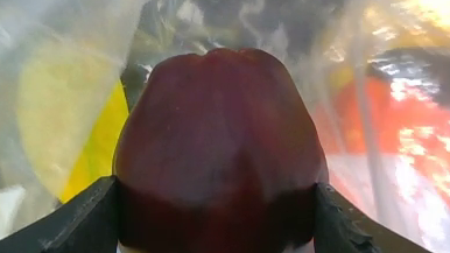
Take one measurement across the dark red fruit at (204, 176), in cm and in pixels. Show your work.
Actual span: about 6.4 cm
Endpoints: (117, 176), (327, 176)
Span in pixels = 327 - 117 = 210 px
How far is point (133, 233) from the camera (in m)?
0.130
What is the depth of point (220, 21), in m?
0.295
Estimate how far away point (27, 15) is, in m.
0.272
